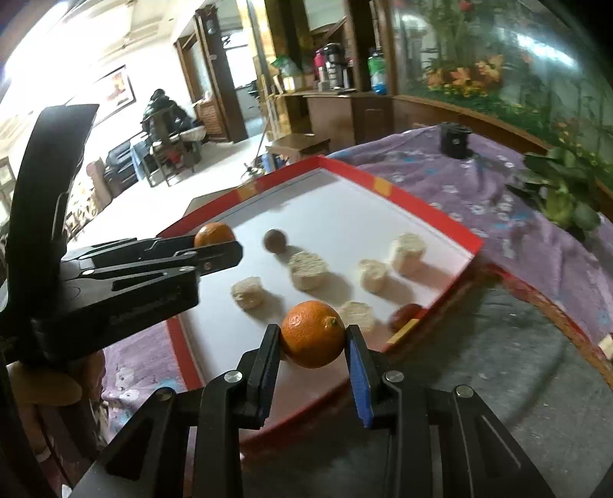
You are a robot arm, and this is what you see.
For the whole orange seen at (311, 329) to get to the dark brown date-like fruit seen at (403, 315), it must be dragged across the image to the right.
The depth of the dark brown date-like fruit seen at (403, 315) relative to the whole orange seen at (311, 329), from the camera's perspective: farther.
